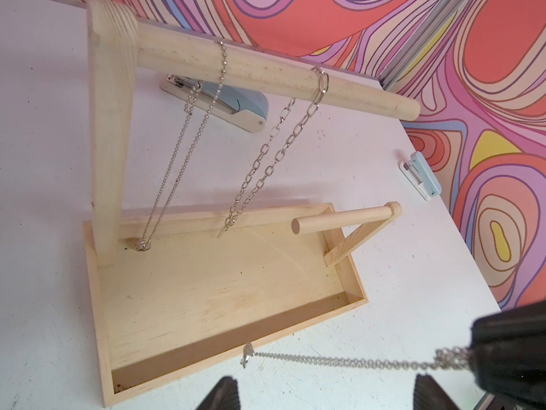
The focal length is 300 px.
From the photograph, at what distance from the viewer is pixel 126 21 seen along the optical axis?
139mm

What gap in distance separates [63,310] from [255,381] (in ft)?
0.63

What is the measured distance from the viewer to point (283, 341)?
0.36m

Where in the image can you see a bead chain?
(181, 143)

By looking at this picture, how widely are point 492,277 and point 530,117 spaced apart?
1.162ft

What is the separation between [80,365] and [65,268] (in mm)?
85

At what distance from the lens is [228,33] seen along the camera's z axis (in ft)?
2.03

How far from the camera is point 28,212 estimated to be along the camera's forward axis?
1.076ft

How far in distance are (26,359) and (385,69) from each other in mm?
914

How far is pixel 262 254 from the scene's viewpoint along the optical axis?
0.41 m

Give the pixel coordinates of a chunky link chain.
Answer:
(265,150)

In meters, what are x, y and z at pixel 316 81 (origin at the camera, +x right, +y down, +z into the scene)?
(0.030, -0.074, 0.197)

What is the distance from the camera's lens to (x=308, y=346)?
37.2 cm

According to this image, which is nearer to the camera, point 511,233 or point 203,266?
point 203,266

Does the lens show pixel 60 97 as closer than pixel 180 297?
No

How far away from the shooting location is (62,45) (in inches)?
17.10

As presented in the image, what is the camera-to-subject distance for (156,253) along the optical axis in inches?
13.92

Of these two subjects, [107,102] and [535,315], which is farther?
[107,102]

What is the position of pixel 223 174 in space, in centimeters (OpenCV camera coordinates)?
(-6.5, -3.9, 44.5)
